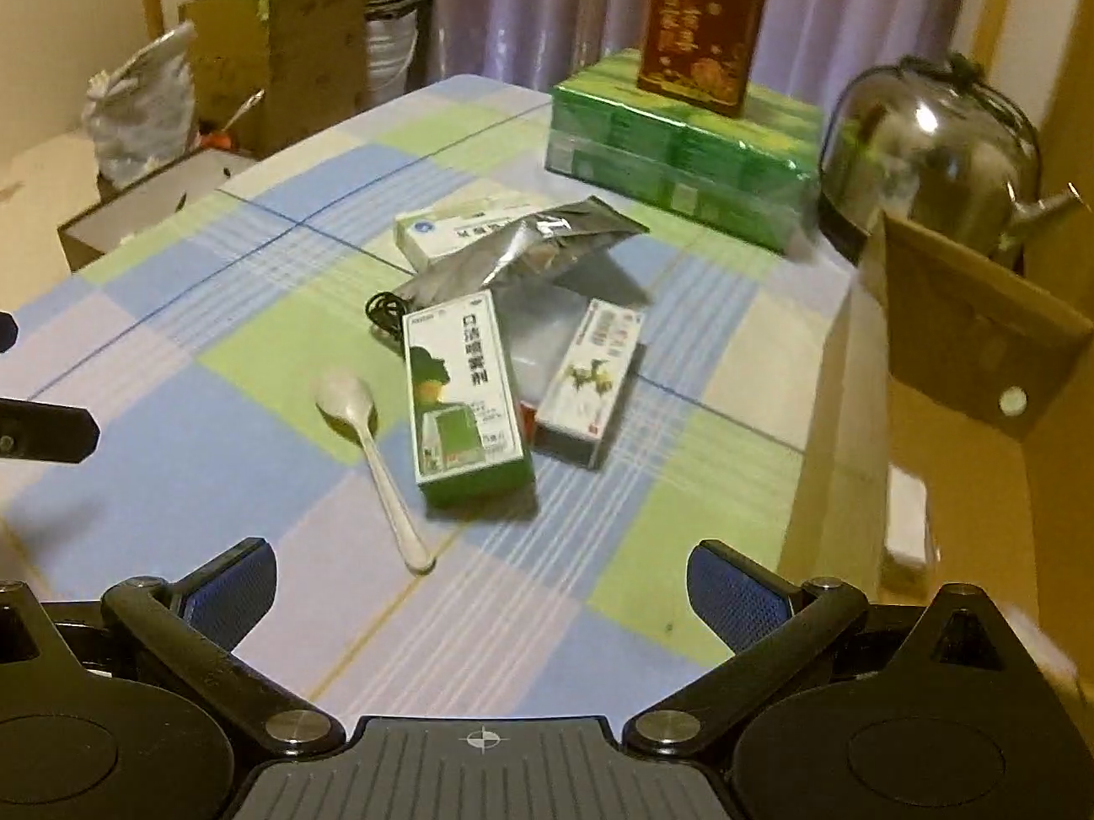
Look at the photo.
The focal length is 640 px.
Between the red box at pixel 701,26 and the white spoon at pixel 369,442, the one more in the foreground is the white spoon.
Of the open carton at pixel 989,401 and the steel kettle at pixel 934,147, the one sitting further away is the steel kettle.
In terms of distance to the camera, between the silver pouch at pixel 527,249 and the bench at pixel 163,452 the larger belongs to the silver pouch.
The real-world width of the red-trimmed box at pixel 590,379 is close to four centimetres.
